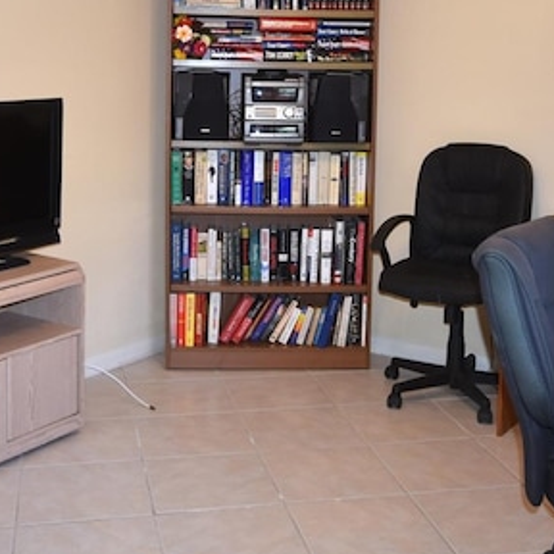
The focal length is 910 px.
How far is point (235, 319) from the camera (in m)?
4.270
